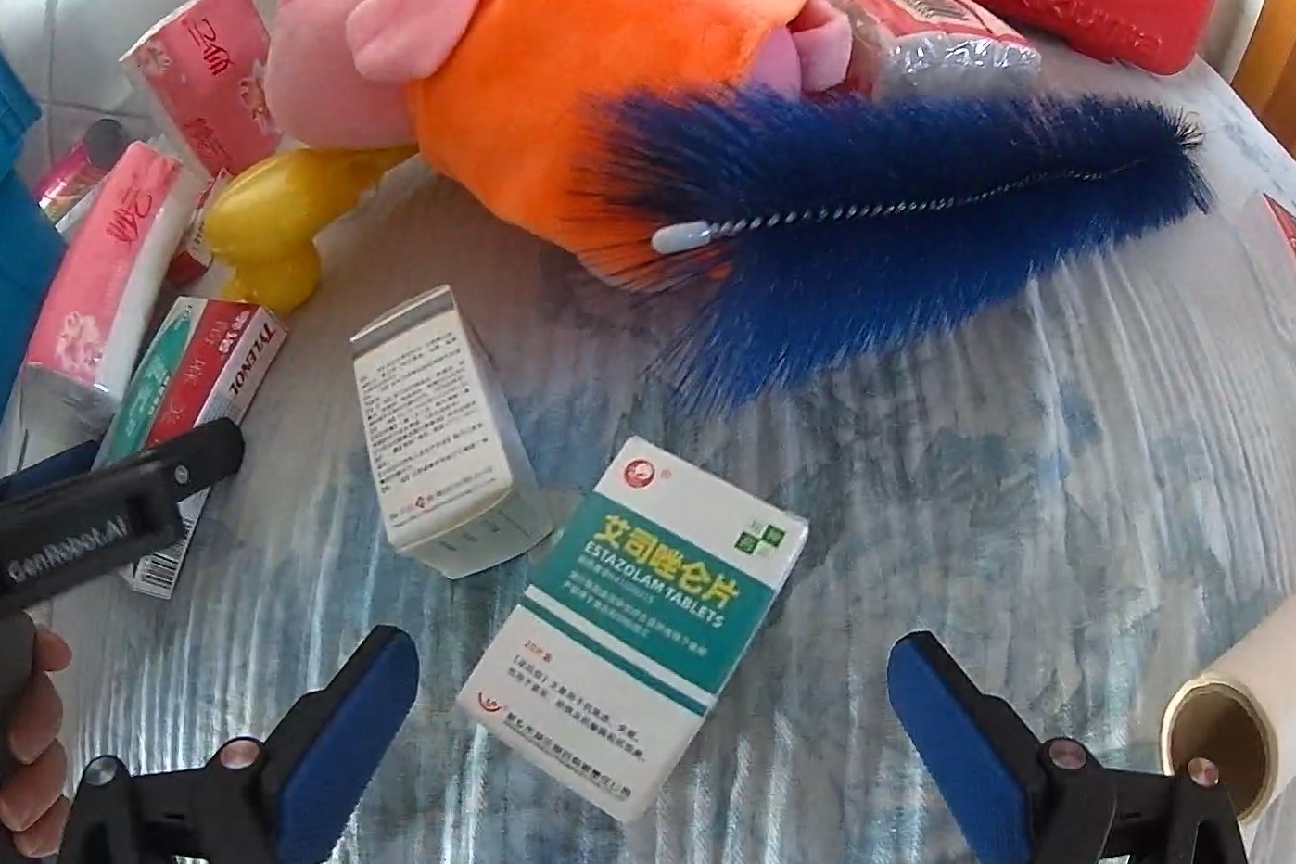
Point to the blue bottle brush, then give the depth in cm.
[909, 212], 12.1 centimetres
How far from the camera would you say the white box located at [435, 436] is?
~11.5 centimetres.
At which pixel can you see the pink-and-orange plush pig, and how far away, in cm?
[555, 64], 10.3 centimetres
